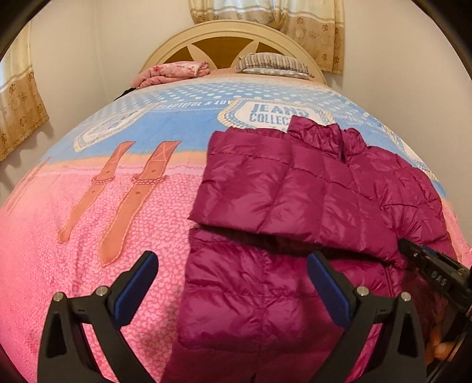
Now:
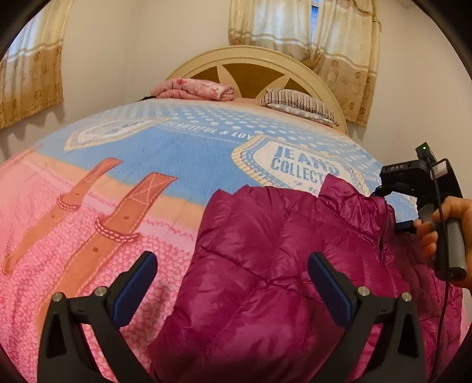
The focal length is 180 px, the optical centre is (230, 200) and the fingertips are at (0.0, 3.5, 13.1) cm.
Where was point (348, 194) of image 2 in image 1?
[308, 126]
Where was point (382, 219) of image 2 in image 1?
[337, 138]
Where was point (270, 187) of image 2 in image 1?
[249, 129]
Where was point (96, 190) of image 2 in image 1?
[124, 163]
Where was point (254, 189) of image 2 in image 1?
[236, 129]
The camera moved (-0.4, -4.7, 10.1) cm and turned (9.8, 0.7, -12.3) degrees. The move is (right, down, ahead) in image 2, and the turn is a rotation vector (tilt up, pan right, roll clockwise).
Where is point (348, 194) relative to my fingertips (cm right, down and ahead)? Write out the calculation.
Match in image 1: (308, 126)
Lens distortion: too large to triangulate
Depth by eye ≈ 22.4 cm
Right of the camera ≈ 17.3 cm
Down from the camera ≈ -0.9 cm
Offset = (right, down, depth) − fingertips = (17.3, -0.9, 22.4) − (0.0, 3.5, 13.1) = (17.3, -4.4, 9.3) cm
Between the fingers? no
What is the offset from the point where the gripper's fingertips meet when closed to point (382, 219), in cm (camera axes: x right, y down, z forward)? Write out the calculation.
Match in image 1: (337, 138)
Lens distortion: too large to triangulate
Depth by eye ≈ 18.3 cm
Right of the camera ≈ 21.2 cm
Down from the camera ≈ 2.6 cm
Offset = (right, down, depth) − fingertips = (21.2, 2.6, 18.3) − (0.0, 3.5, 13.1) = (21.2, -0.9, 5.2) cm
Between the fingers? no
